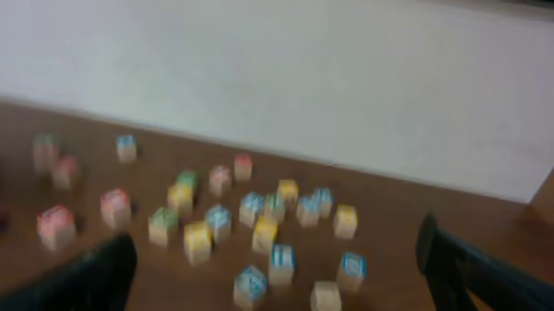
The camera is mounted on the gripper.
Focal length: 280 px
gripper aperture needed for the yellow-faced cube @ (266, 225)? 32 mm
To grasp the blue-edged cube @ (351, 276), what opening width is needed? 34 mm
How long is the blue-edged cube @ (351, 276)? 51 mm
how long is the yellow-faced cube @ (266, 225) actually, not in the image 53 mm
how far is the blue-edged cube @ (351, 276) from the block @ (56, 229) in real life 388 mm
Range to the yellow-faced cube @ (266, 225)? 412 mm
